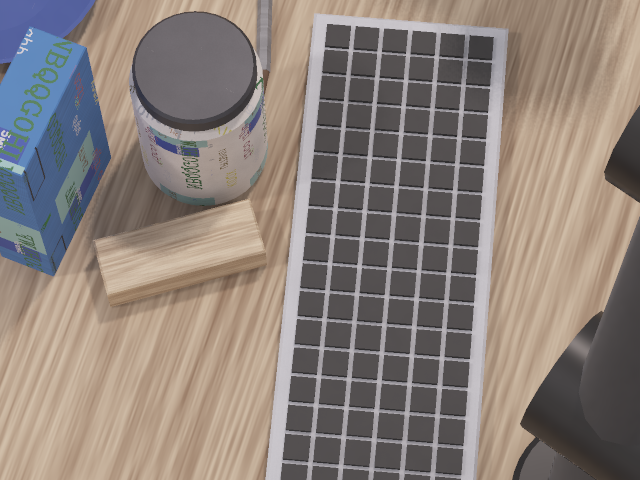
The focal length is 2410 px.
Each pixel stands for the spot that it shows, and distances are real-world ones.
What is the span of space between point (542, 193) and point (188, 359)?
256 millimetres

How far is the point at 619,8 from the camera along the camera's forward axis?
162.5 centimetres

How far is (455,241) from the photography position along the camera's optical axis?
154.6cm

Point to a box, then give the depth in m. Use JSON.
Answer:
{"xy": [47, 149], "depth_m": 1.433}

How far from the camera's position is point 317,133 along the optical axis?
1.574 m

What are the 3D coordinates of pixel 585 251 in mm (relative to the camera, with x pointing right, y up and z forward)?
(172, -7, 1561)

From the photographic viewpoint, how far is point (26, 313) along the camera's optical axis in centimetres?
154.8

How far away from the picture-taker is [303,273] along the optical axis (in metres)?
1.539

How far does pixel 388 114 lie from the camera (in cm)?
157.9

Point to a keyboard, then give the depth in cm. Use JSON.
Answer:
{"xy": [390, 253], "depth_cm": 154.6}

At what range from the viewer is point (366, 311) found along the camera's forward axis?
5.016ft

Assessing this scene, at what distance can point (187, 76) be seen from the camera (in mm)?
1465

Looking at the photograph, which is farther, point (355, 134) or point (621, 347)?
point (355, 134)

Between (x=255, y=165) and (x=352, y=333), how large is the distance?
0.127m

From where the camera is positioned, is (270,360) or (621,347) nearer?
(621,347)

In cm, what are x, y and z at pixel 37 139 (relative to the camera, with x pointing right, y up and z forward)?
(-16.5, 5.9, 141.1)

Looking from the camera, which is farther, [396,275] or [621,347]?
[396,275]

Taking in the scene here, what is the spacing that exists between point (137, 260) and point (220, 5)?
202 mm

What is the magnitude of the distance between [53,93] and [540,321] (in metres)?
0.351
